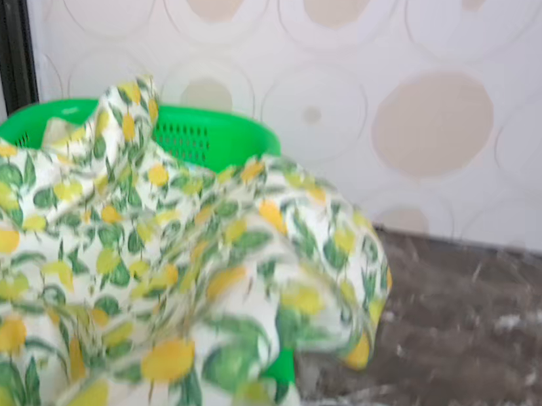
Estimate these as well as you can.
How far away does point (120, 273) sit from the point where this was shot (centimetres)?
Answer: ~32.8 centimetres.
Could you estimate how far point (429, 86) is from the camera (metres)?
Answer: ~0.481 metres.
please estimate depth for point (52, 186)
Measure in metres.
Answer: ~0.307 metres.
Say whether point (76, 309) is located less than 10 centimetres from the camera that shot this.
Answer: No.
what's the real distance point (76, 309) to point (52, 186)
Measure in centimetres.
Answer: ~10.2 centimetres.
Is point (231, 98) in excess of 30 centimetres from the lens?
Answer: Yes.
